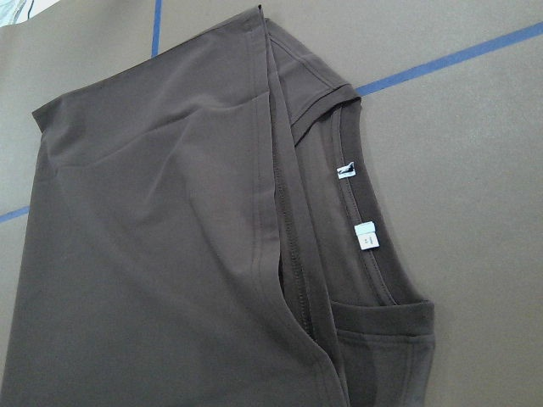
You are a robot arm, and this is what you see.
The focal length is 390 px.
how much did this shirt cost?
Can't tell from the photo.
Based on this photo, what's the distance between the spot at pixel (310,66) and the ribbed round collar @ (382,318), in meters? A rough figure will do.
Approximately 0.23 m
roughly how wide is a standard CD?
A standard CD is 12 cm across.
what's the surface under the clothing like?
It's a flat, plain greyish-beige surface with blue lines across it.
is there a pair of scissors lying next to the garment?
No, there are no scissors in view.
